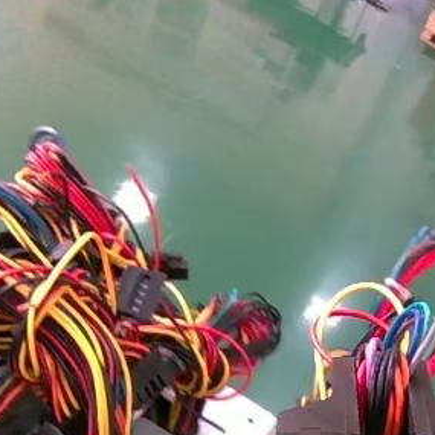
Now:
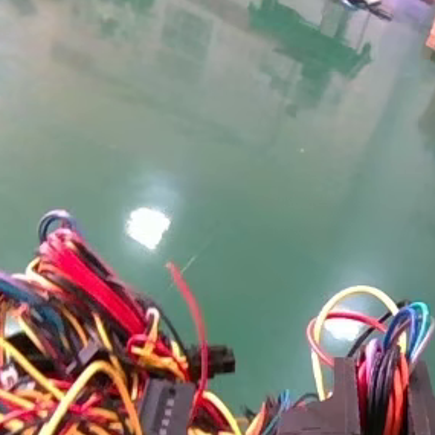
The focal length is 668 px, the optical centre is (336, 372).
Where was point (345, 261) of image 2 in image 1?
[330, 248]
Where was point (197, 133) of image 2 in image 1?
[188, 110]
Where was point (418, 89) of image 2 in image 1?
[411, 82]
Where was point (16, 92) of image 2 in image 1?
[6, 56]
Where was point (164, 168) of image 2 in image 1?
[152, 143]
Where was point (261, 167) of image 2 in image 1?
[250, 147]
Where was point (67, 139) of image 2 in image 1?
[57, 107]
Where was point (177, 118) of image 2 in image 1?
[168, 93]
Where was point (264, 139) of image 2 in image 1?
[254, 121]
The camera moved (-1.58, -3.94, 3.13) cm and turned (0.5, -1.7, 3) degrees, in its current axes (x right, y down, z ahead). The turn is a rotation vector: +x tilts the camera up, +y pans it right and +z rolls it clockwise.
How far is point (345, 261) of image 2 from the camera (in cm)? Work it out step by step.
Same point in image 1: (330, 248)
Lens distortion: small
Corrected for the turn = (330, 248) rotated by (-0.5, 1.7, -3) degrees = (343, 254)
Disparity in y = 254 − 261 = -7 px, too small to triangulate
Depth by eye ≈ 238.4 cm
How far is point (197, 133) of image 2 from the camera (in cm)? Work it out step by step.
Same point in image 1: (188, 110)
Lens distortion: small
Corrected for the turn = (188, 110) rotated by (-0.5, 1.7, -3) degrees = (196, 126)
Disparity in y = 126 − 133 = -7 px, too small to triangulate
Depth by eye ≈ 263.7 cm
